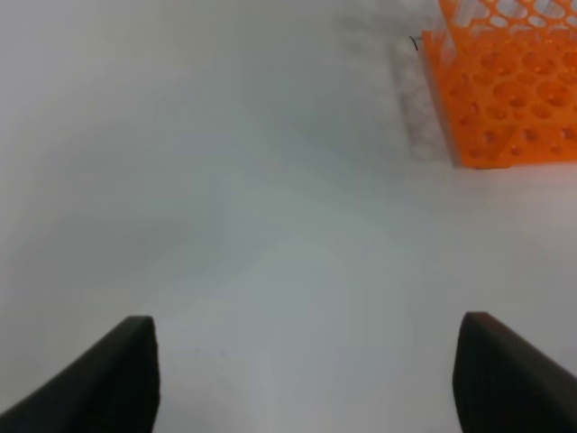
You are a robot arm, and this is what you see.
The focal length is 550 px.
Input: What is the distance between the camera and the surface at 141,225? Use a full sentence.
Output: Measured from the camera, the surface at 141,225 is 41 cm away.
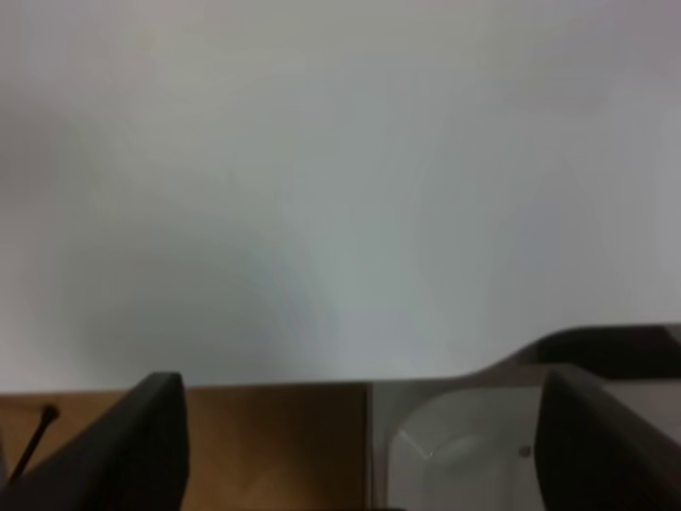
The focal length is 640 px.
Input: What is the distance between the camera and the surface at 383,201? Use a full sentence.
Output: Measured from the camera, the surface at 383,201 is 19 cm away.
